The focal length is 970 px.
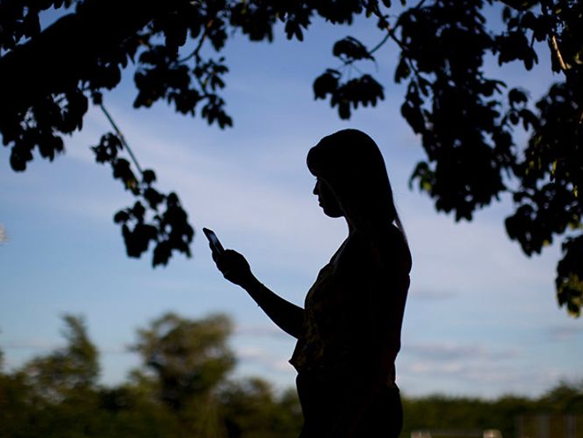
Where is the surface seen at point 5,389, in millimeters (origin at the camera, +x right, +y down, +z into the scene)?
(-12744, 7615, 43793)

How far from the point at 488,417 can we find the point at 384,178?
44046 mm

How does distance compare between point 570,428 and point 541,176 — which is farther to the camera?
point 570,428

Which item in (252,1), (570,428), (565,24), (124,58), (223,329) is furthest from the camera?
(223,329)

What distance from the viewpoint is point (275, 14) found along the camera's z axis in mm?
11156

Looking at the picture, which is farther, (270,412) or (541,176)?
(270,412)

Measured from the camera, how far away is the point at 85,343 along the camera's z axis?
166ft

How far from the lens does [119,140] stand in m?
11.8

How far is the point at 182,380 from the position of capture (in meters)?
59.0

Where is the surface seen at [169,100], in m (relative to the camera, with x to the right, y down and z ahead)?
(-1.54, -1.51, 12.32)

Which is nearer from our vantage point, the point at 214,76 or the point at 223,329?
the point at 214,76

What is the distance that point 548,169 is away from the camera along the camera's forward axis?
31.7ft

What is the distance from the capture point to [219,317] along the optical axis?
64.7 metres

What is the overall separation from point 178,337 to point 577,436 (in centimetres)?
2863

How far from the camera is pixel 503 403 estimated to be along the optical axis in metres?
45.4

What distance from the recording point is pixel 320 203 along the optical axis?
337 centimetres

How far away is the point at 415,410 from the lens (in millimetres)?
44935

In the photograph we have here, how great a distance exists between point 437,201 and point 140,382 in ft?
153

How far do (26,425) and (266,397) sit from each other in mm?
12626

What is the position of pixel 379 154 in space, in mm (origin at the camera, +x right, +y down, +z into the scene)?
(291, -211, 3180)

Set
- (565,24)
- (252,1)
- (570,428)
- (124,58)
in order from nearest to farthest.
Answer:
1. (565,24)
2. (124,58)
3. (252,1)
4. (570,428)

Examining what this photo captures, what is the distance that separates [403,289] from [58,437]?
43652 mm

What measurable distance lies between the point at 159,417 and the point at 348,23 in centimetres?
3882
